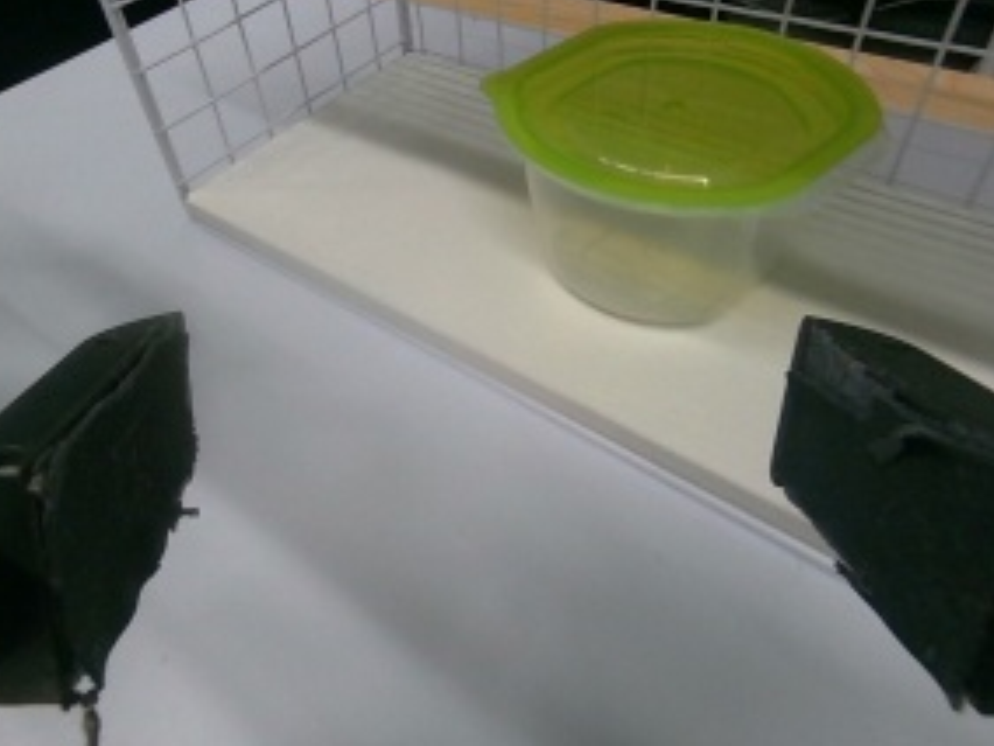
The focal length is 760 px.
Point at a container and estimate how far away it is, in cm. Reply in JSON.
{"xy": [684, 124], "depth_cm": 22.3}
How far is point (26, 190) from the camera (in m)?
0.375
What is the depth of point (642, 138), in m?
0.219
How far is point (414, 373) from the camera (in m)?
0.262
